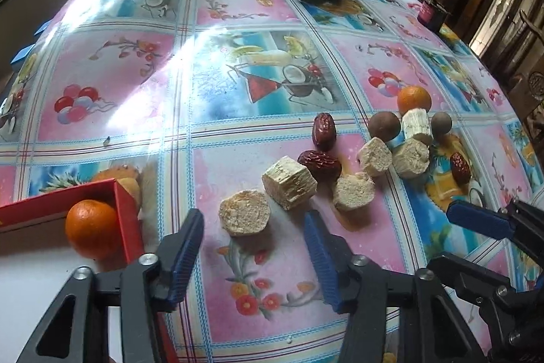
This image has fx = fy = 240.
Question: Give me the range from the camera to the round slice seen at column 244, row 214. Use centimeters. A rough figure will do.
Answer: Its depth is about 12 centimeters.

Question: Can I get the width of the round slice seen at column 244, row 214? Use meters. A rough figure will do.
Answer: 0.03 meters, roughly.

